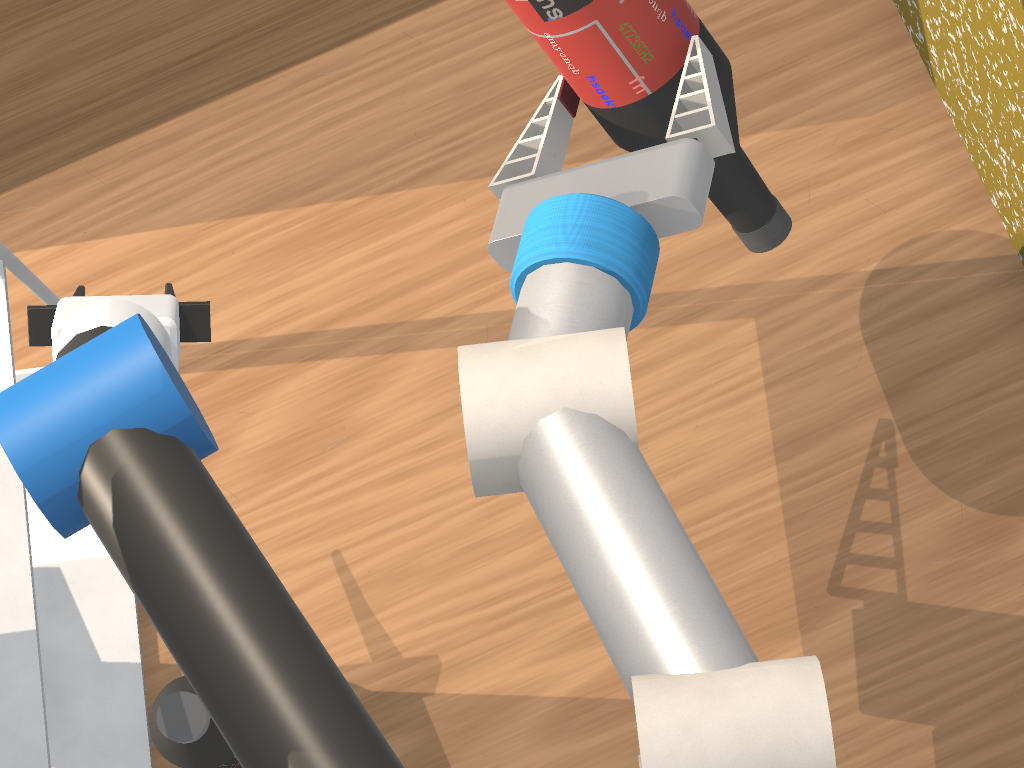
Where along the depth axis is the bottle at (643,86), counting from the camera in metres? Round it. -> About 1.4m.
How far from the camera would you say pixel (127,668) is in metres? Round it. -> About 1.7m.
Estimate depth: pixel (644,424). Measure in metres. Round it. -> About 1.7m.
the camera and pixel (146,49) more than 1m apart? -> Yes.
How far do you reckon pixel (209,736) is from the bottle at (643,86) in metres? Round it. -> About 0.5m.
Determine the distance from pixel (929,162) to pixel (146,49). Measure in metres. Round it. -> About 0.6m.
